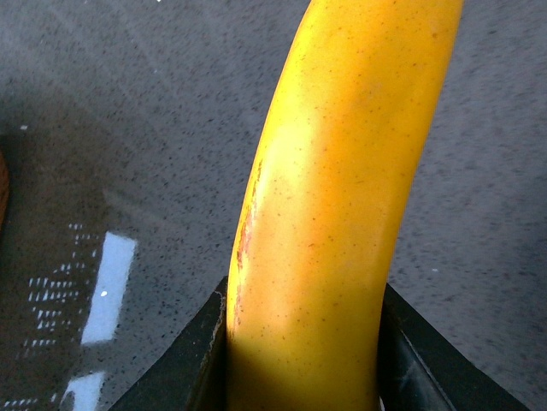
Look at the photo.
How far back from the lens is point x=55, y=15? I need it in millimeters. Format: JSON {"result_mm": 318}
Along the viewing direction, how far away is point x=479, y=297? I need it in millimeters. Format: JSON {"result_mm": 195}
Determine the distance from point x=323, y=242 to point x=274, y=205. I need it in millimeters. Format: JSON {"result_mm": 13}
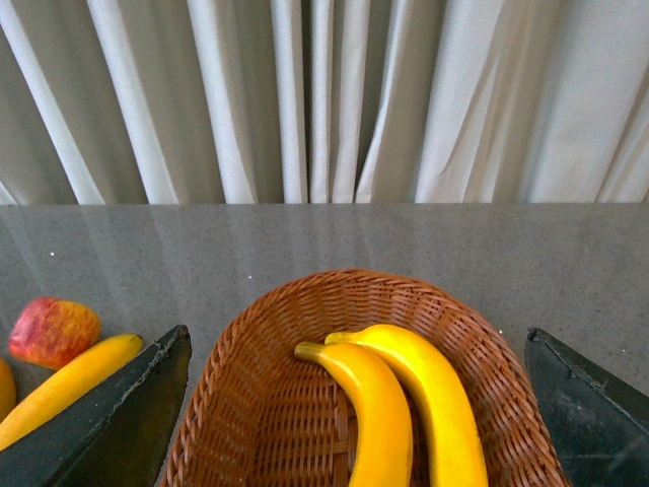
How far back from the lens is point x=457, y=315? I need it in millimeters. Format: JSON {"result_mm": 357}
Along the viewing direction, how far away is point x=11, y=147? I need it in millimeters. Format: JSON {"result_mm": 630}
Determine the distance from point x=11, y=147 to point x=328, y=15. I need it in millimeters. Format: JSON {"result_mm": 533}
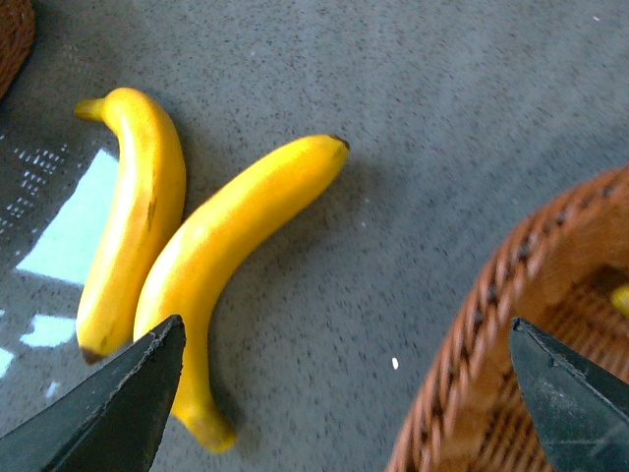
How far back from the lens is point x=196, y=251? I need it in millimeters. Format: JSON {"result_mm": 216}
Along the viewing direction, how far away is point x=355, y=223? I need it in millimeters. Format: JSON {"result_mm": 248}
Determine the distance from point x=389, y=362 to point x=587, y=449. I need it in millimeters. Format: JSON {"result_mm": 149}
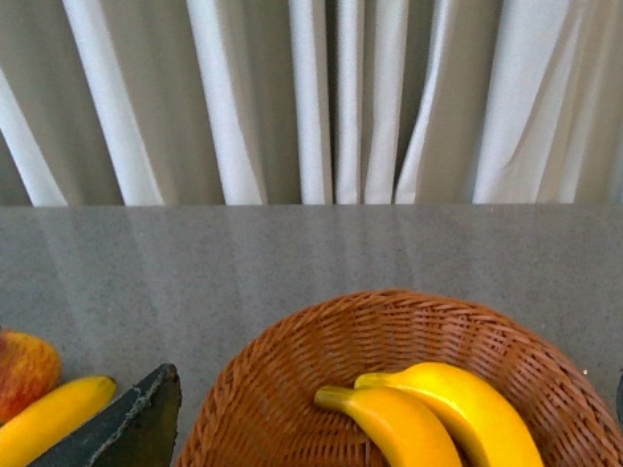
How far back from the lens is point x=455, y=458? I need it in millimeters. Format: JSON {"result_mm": 281}
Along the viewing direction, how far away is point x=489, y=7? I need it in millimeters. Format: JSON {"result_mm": 540}
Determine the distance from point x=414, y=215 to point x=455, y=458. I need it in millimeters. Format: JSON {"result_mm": 385}
